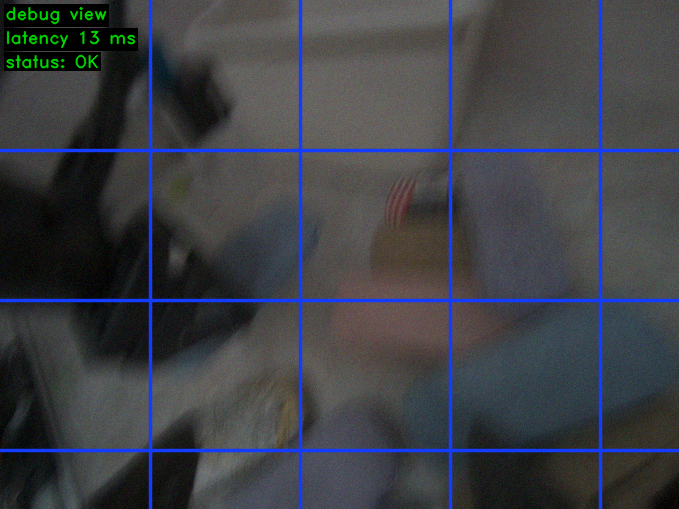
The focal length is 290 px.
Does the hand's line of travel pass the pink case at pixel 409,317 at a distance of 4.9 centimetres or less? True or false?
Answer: false
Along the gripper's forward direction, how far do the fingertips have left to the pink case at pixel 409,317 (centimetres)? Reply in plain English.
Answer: Roughly 14.3 centimetres ahead of the tips.
